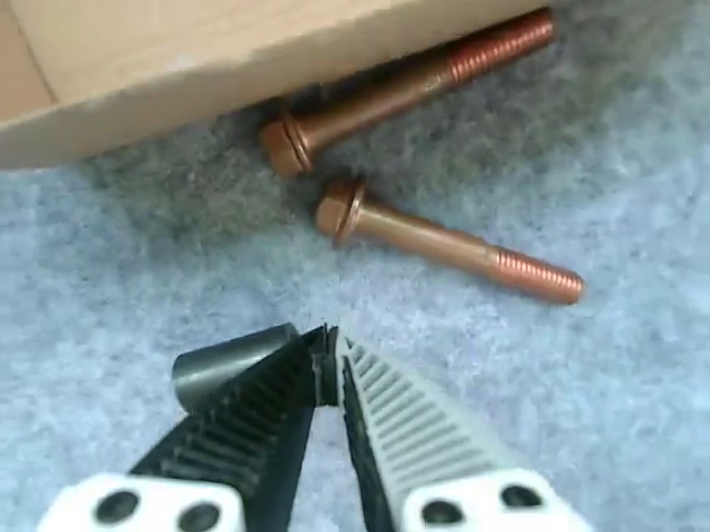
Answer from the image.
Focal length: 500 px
[request] Depth of the free bolt seen at (447, 246) from the viewer?
[reply] ~0.131 m.
[request] Let me know the depth of the spot at (242, 464).
[reply] ~0.082 m.
[request] Less than 0.06 m between the lens and the loose sleeve seen at (229, 365)? Return a boolean.
[reply] False
[request] Which object lies further away from the lens, the spot at (90, 360) or the spot at (506, 63)?
[reply] The spot at (90, 360).
[request] Depth estimate for the wall bolt seen at (411, 87), please.
[reply] ~0.119 m.
[request] How far back from the lens is the spot at (470, 200)?
[reply] ~0.134 m.
[request] i need the depth for the spot at (533, 302)
[reply] ~0.141 m.
[request] Distance between the loose sleeve seen at (229, 365) and the wall bolt seen at (411, 87) please
[reply] ~0.085 m.
